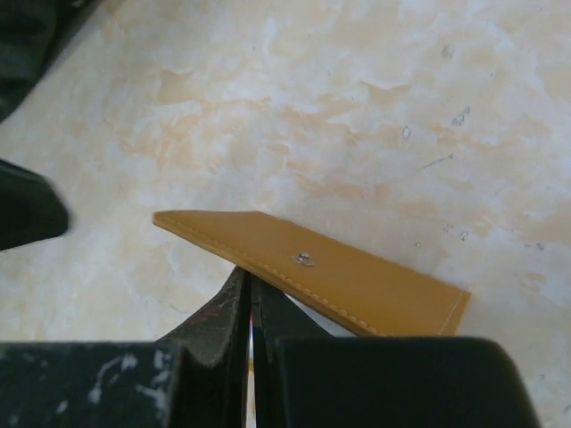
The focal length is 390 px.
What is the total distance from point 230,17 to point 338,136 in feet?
0.428

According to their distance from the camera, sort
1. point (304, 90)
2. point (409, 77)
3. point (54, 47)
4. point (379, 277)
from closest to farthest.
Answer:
point (379, 277)
point (409, 77)
point (304, 90)
point (54, 47)

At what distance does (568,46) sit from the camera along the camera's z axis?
0.178 m

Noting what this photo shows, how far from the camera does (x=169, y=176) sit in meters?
0.250

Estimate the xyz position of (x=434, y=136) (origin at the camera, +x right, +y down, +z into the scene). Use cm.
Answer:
(7.2, -3.7, 19.1)

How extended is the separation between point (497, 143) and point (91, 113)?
0.932 feet

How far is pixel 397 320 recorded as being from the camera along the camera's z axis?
0.112 meters

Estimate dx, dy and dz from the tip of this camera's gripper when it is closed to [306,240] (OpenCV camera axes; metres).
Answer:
(0.022, -0.009, 0.028)

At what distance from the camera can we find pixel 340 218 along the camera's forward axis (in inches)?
7.78

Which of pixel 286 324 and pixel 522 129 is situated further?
pixel 522 129

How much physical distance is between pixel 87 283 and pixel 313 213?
0.164 m

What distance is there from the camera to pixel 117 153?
27.6 cm

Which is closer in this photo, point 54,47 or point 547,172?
point 547,172

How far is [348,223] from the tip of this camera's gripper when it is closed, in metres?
0.066

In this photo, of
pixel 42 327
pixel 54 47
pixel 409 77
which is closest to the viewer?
pixel 409 77

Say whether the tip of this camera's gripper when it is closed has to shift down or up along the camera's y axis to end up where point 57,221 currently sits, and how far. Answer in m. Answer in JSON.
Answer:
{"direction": "up", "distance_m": 0.020}

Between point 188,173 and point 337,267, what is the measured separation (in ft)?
0.443

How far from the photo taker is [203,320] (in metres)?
0.088

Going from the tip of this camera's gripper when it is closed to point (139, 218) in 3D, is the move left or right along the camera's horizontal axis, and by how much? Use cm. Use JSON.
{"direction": "left", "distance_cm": 8.5}

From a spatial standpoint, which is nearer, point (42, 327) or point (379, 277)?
point (379, 277)

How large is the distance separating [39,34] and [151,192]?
0.193 metres

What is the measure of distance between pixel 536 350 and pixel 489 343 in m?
0.146

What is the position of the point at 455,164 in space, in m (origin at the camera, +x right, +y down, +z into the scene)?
(0.079, -0.023, 0.183)

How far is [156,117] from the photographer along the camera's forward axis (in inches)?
10.62

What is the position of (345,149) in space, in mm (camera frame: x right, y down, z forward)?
(32, -34, 207)

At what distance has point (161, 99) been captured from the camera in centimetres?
27.3

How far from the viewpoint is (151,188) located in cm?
25.4
